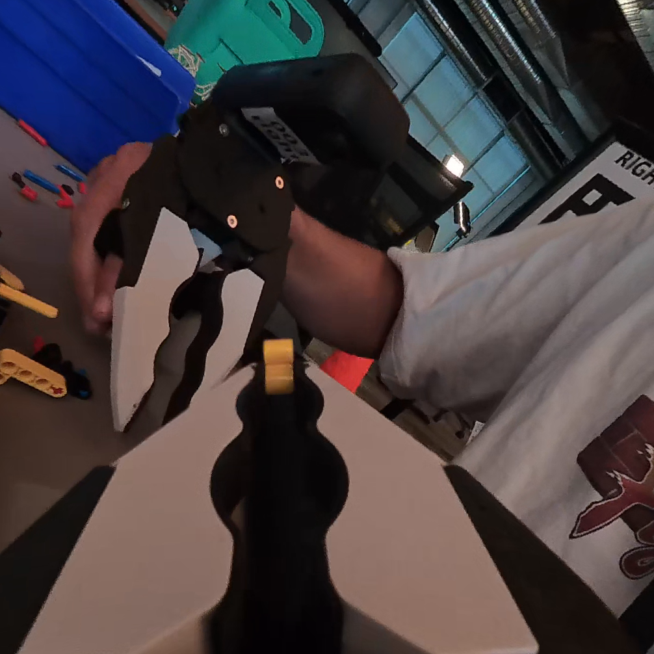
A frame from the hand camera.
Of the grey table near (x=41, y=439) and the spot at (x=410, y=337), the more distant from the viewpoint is the spot at (x=410, y=337).
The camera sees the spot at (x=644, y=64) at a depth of 510 cm.
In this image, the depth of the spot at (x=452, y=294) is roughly 43 cm.
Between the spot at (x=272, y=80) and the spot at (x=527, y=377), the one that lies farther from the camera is the spot at (x=527, y=377).
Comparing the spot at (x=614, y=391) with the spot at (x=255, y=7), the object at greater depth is the spot at (x=255, y=7).
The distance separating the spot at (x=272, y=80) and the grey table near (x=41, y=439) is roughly 18 cm.
